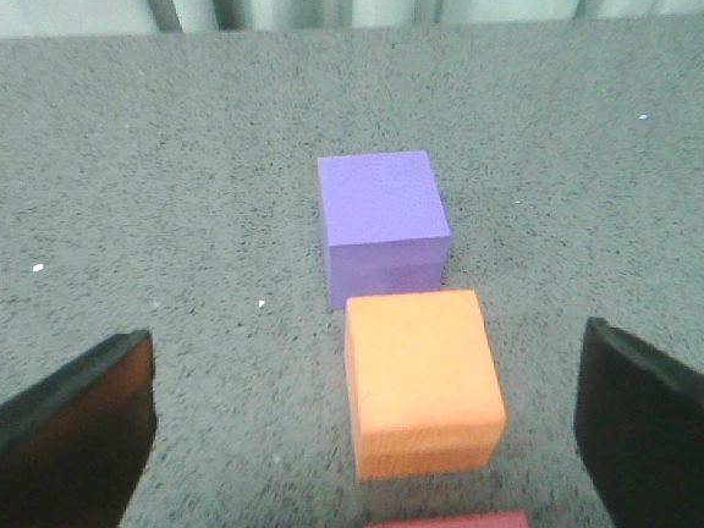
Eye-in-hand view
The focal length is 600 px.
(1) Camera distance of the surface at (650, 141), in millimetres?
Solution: Approximately 416 millimetres.
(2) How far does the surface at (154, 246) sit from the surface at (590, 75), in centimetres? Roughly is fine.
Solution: About 35 centimetres apart.
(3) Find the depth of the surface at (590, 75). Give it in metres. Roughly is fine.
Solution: I'd say 0.46 metres.
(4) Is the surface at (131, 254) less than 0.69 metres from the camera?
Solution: yes
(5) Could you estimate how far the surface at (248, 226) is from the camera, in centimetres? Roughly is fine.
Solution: Somewhere near 37 centimetres.
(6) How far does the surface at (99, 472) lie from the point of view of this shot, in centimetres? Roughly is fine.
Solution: Close to 8 centimetres.
